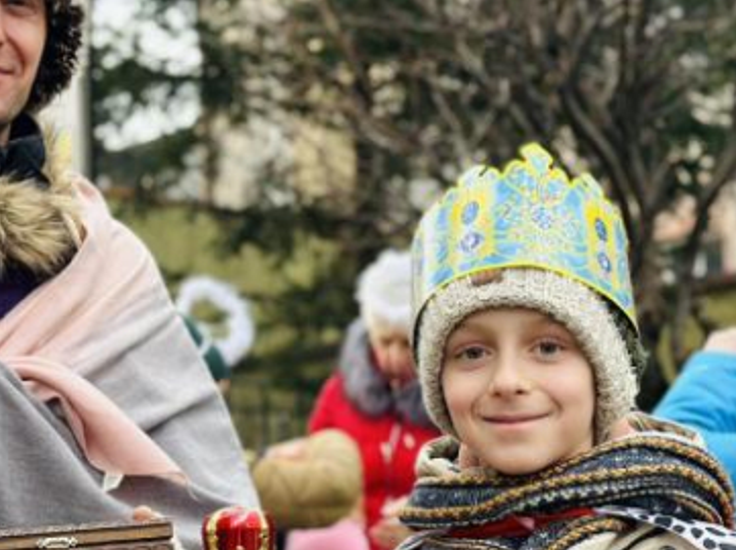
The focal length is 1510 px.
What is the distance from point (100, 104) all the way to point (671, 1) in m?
5.13

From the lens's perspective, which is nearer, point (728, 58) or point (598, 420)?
point (598, 420)

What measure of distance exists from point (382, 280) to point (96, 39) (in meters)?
7.42

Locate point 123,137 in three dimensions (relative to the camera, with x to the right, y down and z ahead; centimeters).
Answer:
(-227, -128, 1393)

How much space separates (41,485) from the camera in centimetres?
262

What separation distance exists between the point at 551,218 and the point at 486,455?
0.43m

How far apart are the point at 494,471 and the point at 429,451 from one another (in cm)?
29

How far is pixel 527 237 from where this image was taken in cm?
262

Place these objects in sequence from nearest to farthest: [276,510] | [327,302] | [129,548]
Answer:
[129,548] < [276,510] < [327,302]

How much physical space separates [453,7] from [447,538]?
840 centimetres

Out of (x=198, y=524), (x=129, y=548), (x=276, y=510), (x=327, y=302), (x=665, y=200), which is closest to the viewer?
(x=129, y=548)

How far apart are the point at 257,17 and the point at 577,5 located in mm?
4135

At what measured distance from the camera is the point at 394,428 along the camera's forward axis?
6.16 m

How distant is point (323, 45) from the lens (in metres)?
12.7

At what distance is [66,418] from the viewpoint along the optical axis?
8.99ft

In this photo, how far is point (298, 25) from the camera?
38.2ft

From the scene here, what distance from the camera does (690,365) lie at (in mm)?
3892

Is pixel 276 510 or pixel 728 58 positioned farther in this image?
pixel 728 58

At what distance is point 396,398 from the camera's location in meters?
6.12

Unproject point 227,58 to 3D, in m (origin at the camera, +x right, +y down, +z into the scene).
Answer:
(-1.26, -1.94, 13.50)

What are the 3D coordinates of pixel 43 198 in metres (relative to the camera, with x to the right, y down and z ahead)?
(-0.64, -0.15, 2.94)

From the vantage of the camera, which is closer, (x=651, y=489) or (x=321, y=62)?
(x=651, y=489)

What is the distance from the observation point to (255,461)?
618 centimetres
